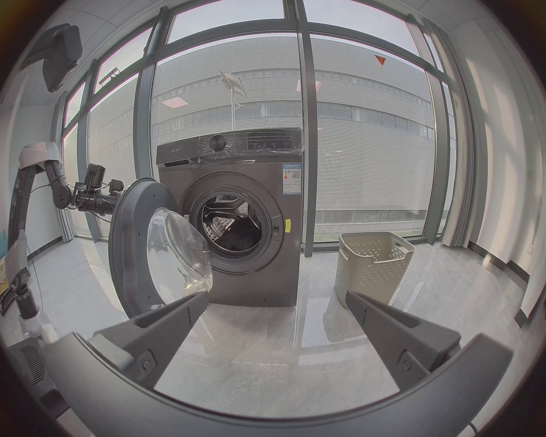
Where along the depth axis is the machine @ (238,227), counting from the camera? Give it in metres. -> Approximately 0.626 m.
Which of the two, point (276,191) or point (239,102), is further from the camera? -> Point (239,102).
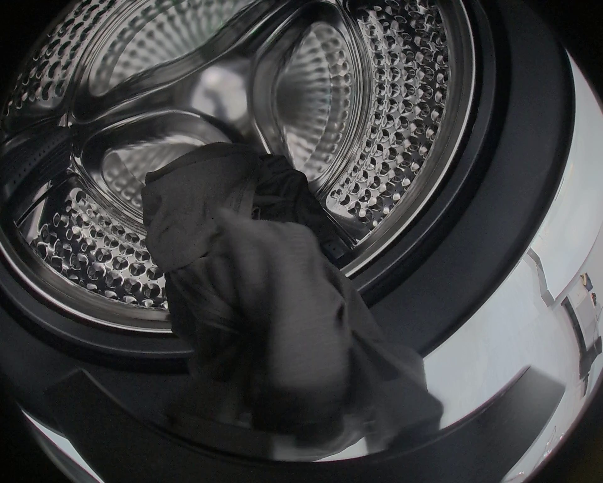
Where along the depth axis is the drum @ (390,125), counting from the camera? Give it in metres. -> Approximately 0.211 m.
Which of the two, point (329,122) or point (185,146), is further from the camera? -> Point (329,122).
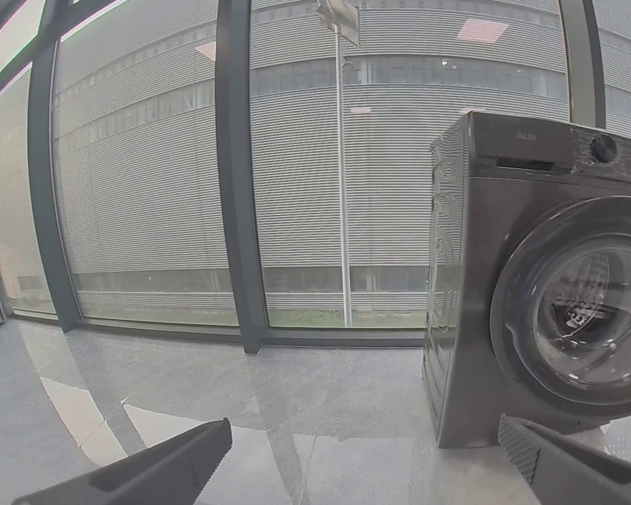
Where along the depth axis is the lamp post @ (342,191), counting from the camera? Give it in metres. -> Approximately 1.167 m.
Which of the two, point (221,348) or the grey building @ (403,136), is further from the camera? -> Point (221,348).
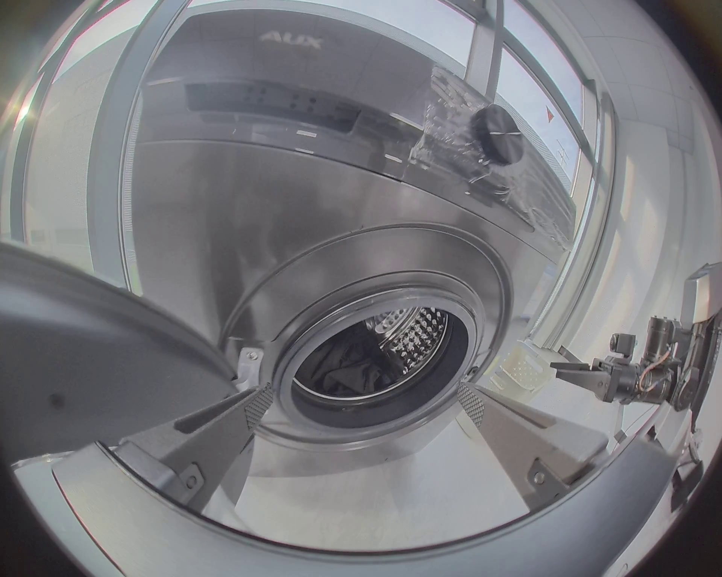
Where along the depth axis is point (415,440), counting from the camera? Give it in metres. -> Approximately 0.437 m.
Which of the two, point (367,241) or point (370,379), is further from the camera? -> Point (370,379).
